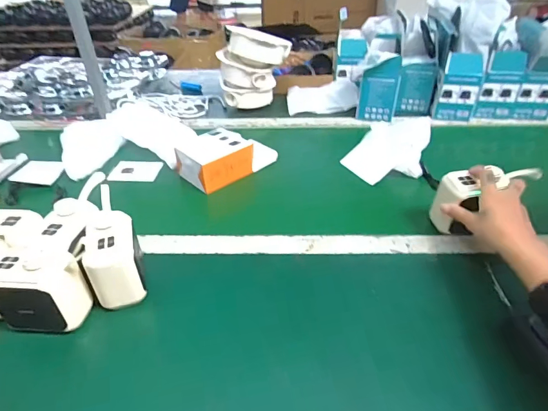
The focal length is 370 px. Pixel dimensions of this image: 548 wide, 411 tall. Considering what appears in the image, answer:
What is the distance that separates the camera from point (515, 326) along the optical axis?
38.4 cm

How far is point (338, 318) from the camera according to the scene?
45.5 centimetres

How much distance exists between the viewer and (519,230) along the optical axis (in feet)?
1.398

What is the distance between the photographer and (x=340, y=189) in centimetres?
72.6

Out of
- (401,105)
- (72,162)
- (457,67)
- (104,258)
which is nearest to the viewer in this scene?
(104,258)

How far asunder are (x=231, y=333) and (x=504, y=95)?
851 millimetres

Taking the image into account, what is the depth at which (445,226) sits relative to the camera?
0.554 m

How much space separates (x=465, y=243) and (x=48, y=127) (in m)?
0.985

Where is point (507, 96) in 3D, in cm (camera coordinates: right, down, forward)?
(56.0, -26.1, 87.9)

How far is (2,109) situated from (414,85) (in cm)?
110.0

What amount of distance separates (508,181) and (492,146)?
46.5 centimetres

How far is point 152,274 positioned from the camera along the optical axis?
49.8cm

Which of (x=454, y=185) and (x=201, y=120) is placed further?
(x=201, y=120)

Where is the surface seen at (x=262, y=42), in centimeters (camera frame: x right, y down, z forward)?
(-2.5, -35.7, 80.4)

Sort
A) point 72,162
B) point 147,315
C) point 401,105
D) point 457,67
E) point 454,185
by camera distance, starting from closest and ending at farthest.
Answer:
1. point 147,315
2. point 454,185
3. point 72,162
4. point 457,67
5. point 401,105

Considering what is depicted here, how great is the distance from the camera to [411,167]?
0.700 m

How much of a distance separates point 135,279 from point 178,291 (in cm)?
6.2

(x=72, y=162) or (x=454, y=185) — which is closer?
(x=454, y=185)

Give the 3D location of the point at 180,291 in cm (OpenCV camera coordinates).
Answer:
(-12.2, 11.2, 47.7)

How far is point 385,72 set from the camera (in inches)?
32.95

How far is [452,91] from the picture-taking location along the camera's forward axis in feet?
2.830

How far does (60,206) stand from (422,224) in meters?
0.571

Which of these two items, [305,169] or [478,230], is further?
[305,169]
